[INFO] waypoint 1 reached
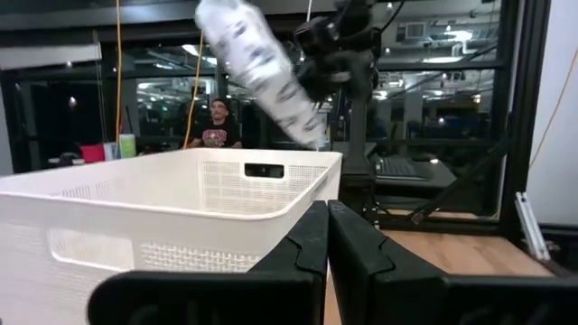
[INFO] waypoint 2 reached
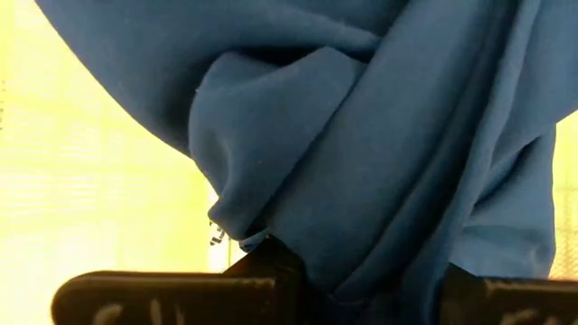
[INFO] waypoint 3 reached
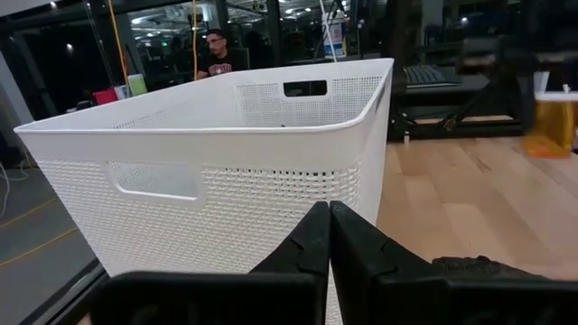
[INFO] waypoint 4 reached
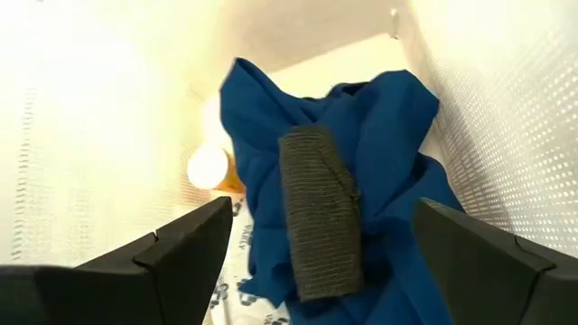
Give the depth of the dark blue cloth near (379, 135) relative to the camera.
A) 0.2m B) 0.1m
A
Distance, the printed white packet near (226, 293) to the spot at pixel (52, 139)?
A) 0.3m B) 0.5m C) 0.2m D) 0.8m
C
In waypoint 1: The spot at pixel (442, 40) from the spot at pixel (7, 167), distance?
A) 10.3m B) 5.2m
B
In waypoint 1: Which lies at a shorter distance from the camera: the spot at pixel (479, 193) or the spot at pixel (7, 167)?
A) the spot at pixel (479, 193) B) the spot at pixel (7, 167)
A
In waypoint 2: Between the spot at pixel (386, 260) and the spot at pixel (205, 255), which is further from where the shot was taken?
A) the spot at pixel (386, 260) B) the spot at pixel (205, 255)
B
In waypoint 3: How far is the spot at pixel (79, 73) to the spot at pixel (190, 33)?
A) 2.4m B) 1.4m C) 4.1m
B
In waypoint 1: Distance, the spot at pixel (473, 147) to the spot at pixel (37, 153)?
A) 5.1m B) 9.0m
A
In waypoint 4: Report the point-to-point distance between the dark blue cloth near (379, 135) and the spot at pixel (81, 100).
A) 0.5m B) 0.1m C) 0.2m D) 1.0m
C
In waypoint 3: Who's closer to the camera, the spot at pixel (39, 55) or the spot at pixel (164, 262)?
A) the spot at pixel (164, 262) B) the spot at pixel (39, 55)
A
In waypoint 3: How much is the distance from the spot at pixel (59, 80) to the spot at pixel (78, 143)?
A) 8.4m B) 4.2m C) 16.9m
B
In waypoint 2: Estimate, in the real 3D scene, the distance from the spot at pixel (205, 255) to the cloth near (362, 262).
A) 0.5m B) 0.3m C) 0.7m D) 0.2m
D
